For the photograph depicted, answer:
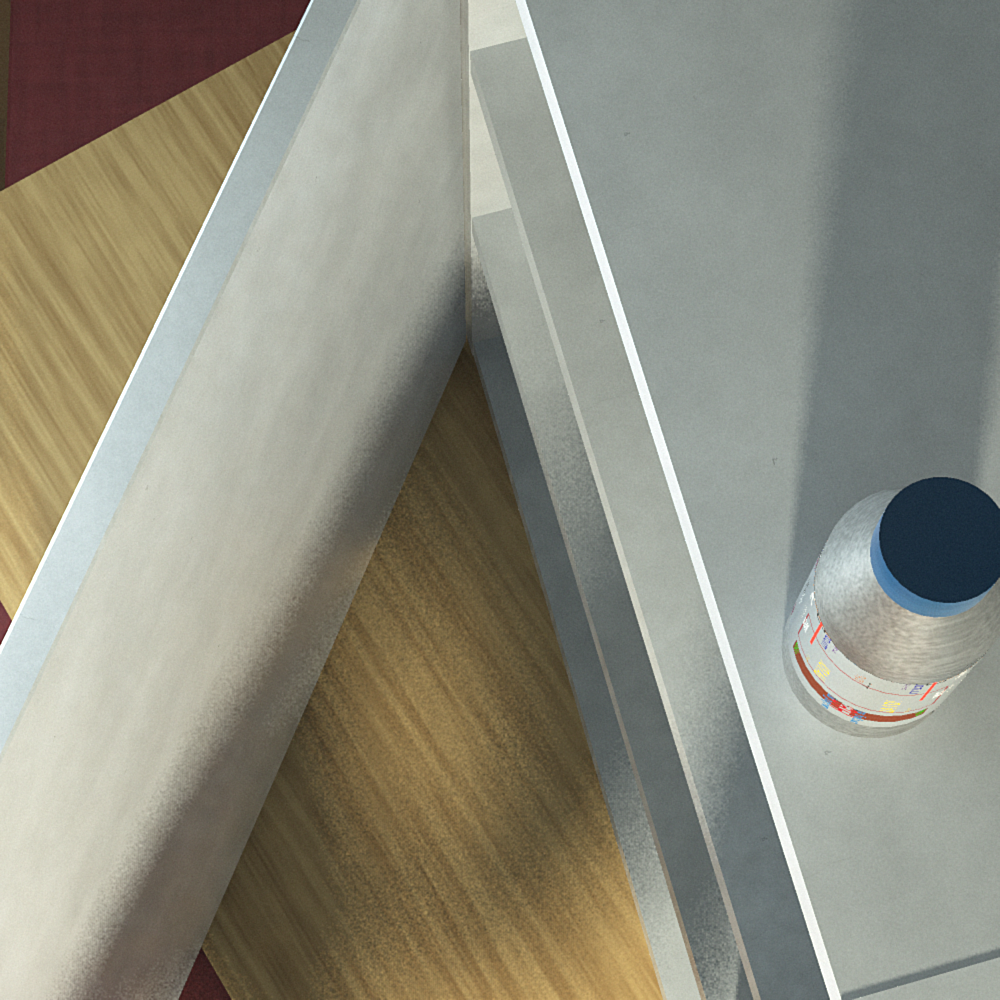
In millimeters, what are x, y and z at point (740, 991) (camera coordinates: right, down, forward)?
(93, 190, 901)

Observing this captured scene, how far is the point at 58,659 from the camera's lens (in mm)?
645

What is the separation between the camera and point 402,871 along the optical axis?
1079 mm

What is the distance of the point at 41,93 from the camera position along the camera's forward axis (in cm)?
119.6

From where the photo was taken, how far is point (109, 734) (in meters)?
0.736

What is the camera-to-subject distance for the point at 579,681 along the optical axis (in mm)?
1089

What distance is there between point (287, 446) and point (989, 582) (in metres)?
0.361

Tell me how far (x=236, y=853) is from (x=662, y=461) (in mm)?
462

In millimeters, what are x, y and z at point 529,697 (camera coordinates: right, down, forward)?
(14, 93, 1104)

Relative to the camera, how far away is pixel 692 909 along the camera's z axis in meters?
0.911

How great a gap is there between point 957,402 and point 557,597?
1.507ft

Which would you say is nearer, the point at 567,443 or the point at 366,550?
the point at 567,443

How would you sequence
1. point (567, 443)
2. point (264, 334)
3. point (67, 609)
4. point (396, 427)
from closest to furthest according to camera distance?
1. point (67, 609)
2. point (264, 334)
3. point (567, 443)
4. point (396, 427)

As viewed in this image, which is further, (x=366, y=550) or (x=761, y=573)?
(x=366, y=550)

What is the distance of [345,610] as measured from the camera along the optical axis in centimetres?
110.5

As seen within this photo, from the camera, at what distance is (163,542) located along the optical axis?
71.1 centimetres

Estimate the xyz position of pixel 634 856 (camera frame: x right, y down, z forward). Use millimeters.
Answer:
(61, 163, 1065)

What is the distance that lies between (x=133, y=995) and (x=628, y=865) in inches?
9.47

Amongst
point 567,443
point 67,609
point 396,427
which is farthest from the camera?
point 396,427

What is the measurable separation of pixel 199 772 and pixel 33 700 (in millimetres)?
274

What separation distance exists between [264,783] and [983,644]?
0.564 m

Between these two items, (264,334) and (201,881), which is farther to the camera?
(201,881)

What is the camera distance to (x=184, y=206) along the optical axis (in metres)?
1.177
